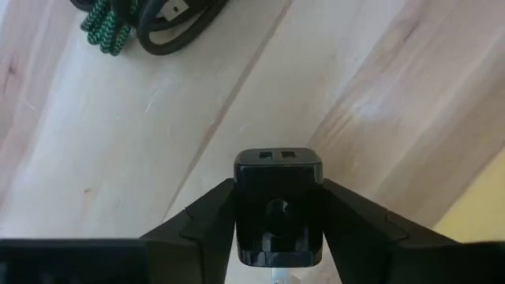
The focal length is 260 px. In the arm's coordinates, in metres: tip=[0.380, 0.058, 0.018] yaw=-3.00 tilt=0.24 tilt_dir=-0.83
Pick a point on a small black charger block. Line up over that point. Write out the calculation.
Small black charger block: pixel (278, 207)
Where the gripper would land: (278, 187)
Gap right in the image ≈ 0.001 m
Gap up in the image ≈ -0.001 m
Image right, in the arm's axes = (cos(yaw), sin(yaw)) = (cos(-3.00), sin(-3.00)) = (-0.990, -0.141)
Image up, in the arm's axes = (-sin(yaw), cos(yaw)) = (0.141, -0.990)
Move = gap right × image right + gap up × image up = 0.001 × (-0.990, -0.141) + (-0.001) × (0.141, -0.990) = (-0.001, 0.001) m
Target = tip + move = (0.380, 0.058) + (-0.001, 0.001) = (0.379, 0.059) m
Length of the move = √((-0.001)² + 0.001²) = 0.001 m
Lined up already (within 0.02 m)? 0.001 < 0.02, so yes
